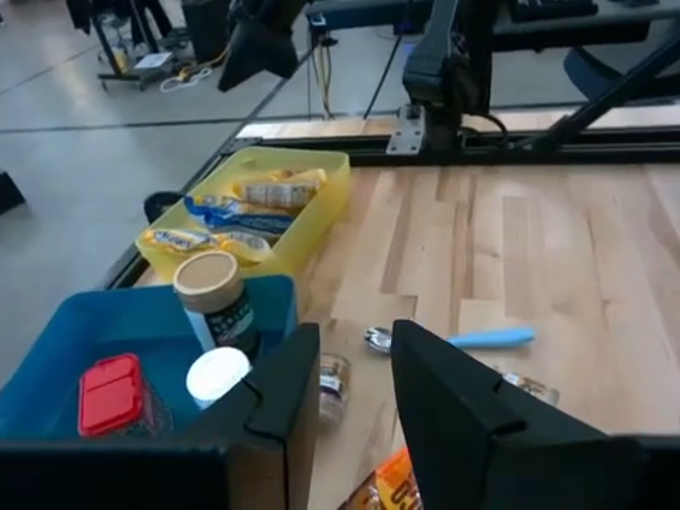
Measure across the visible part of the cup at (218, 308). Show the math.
Actual span ≈ 5.3 cm
Endpoints: (188, 319), (246, 300)
Apparent span = √((246 - 188)² + (319 - 300)²) = 61 px
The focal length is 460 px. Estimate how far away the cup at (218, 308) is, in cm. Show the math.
Depth = focal length × actual span / apparent span = 460 × 5.3 / 61 = 40.0 cm
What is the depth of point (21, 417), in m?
0.41
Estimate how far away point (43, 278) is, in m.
2.24
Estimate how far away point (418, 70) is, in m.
0.61
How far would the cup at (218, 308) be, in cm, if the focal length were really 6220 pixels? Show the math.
Depth = focal length × actual span / apparent span = 6220 × 5.3 / 61 = 540.4 cm
